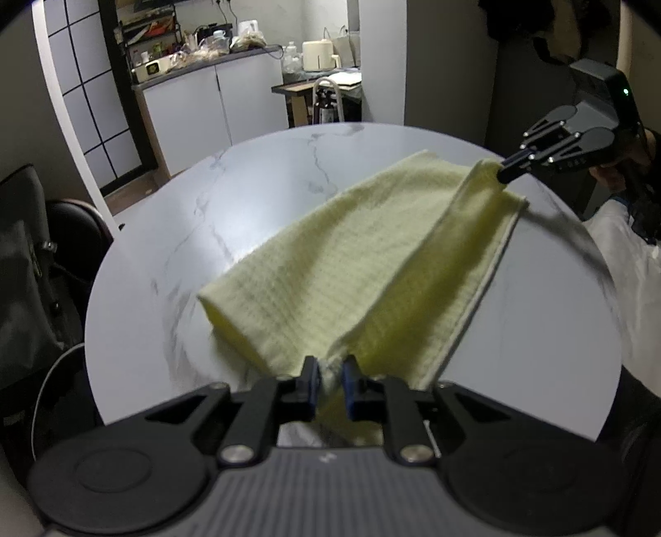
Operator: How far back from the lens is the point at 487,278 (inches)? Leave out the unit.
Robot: 8.6
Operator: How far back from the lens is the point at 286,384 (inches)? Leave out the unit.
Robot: 4.1
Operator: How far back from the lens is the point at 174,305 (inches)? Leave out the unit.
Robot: 8.8
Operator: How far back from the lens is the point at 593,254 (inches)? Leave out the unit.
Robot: 9.1
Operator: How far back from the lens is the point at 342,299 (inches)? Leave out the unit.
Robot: 8.1
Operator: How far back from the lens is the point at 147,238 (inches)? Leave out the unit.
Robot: 11.4
